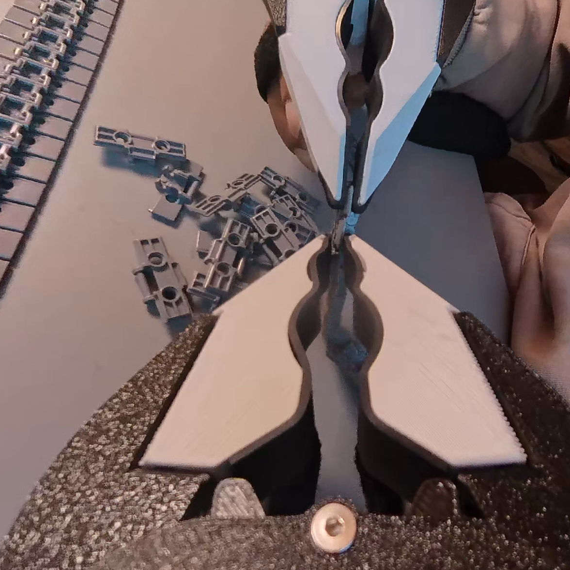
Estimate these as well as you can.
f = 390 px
Give the depth of the surface at <2, 467> relative to the camera. [inches] Roughly is fine. Just the number. 5
Give the depth of the surface at <46, 352> relative to the camera. [inches] Roughly is fine. Just the number. 6
Give the depth of the surface at <363, 485> relative to the camera. [inches] Roughly is fine. Just the number. 6
